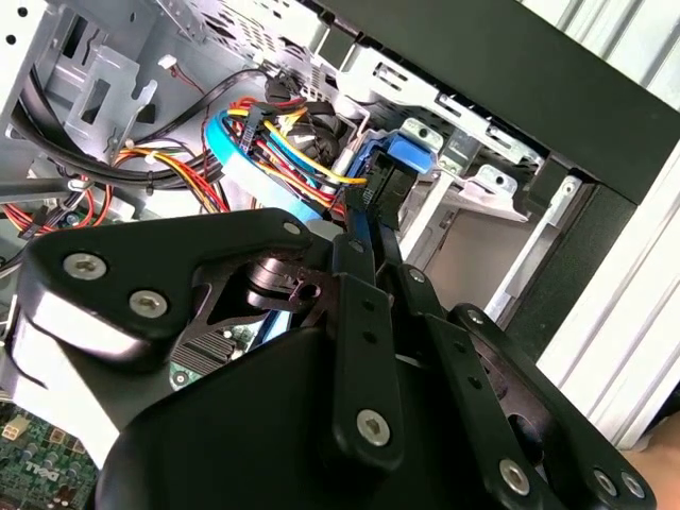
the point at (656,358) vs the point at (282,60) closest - the point at (282,60)
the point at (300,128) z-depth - 247 mm
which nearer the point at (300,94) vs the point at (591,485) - the point at (591,485)
